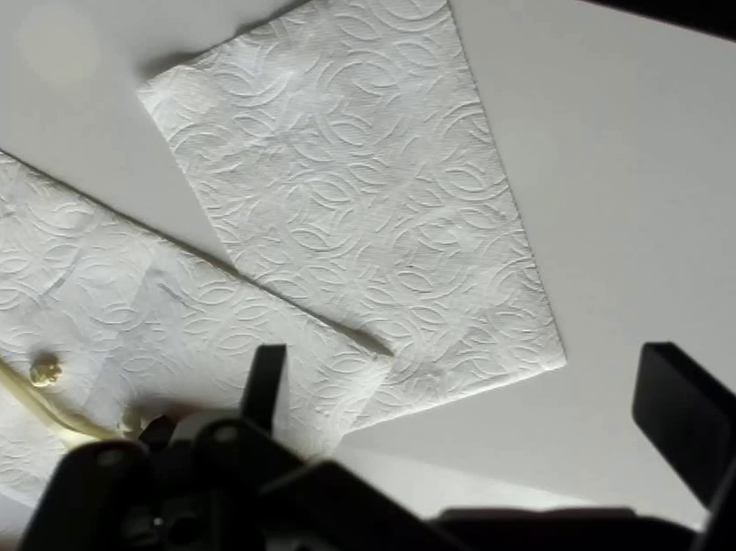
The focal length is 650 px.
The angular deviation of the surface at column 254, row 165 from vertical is 89 deg.
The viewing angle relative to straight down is 26 deg.
